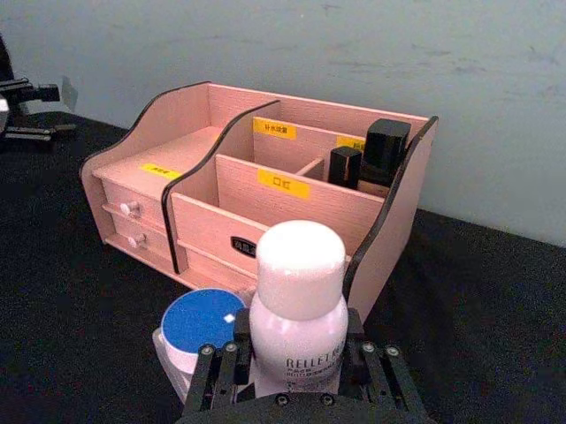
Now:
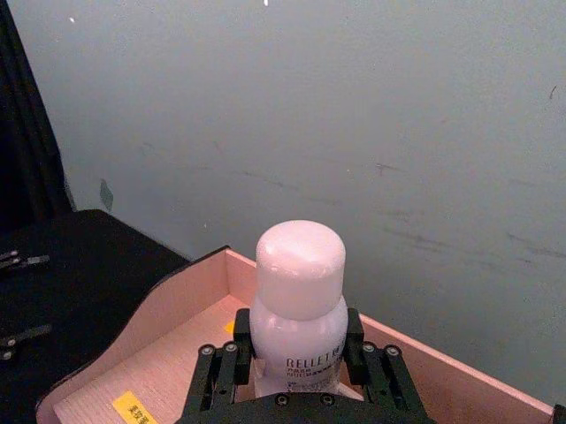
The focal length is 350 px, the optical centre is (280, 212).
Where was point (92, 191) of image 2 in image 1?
hidden
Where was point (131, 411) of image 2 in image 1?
[154, 169]
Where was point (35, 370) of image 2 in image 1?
[47, 200]
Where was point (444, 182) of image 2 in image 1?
[372, 11]
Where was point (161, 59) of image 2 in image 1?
out of view
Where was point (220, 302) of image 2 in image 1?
[205, 129]
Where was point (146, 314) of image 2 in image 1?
[152, 119]
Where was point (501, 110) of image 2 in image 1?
out of view
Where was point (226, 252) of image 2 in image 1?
[209, 85]
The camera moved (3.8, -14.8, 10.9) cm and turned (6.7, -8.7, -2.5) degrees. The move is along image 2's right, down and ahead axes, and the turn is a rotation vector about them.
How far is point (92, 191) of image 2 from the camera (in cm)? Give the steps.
In image 1: hidden, so can't triangulate
Estimated depth ≈ 78.3 cm
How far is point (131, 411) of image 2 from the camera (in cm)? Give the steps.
In image 1: (154, 169)
Lens distortion: small
Without the rotation = (154, 169) rotated by (-6.7, 8.7, 2.5) degrees = (213, 207)
Shift in y = 207 - 411 = -204 px
Pixels from centre = 207 - 212 = -5 px
Depth = (focal length × move down - pixels from centre × move ahead) / shift = (350 × (-14.8) - (-5) × 10.9) / (-204) = (-5180 - (-54.5)) / (-204) = -5125.5 / (-204) = 25.1 cm
